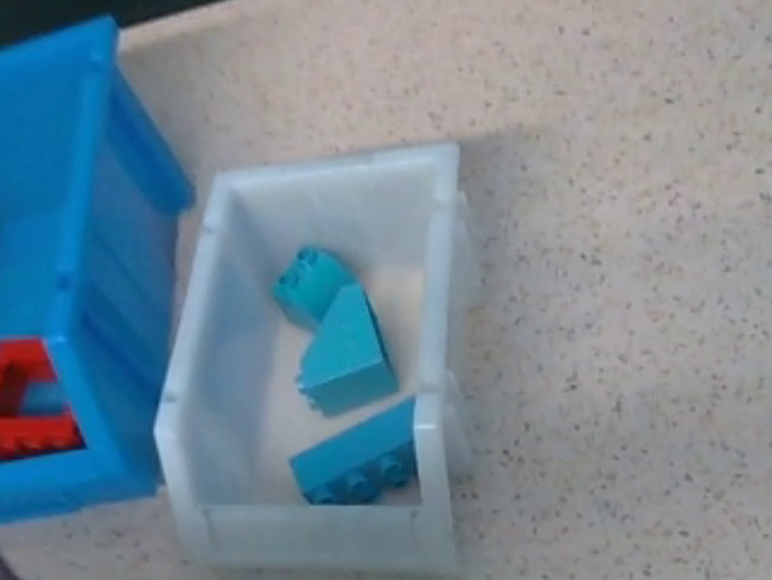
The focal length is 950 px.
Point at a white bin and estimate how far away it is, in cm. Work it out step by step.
Location: (388, 210)
Edges: (310, 566), (323, 162)
Size in pixels = √((323 − 310)² + (566 − 162)²) = 404 px
Real size ≈ 18.3 cm
Depth = focal length × real size ÷ size in pixels = 950 × 18.3 ÷ 404 = 43.0 cm
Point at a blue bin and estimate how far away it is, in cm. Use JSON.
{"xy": [15, 198], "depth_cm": 58.6}
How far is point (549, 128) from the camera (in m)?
0.508
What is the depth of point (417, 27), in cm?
58.1
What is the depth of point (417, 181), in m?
0.424
